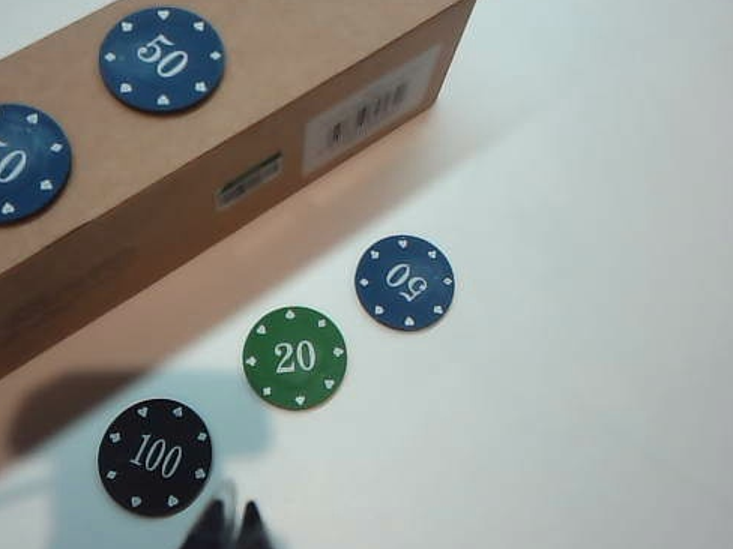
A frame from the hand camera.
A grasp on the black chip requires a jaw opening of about 3.9 centimetres.
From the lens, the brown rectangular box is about 22.7 centimetres away.
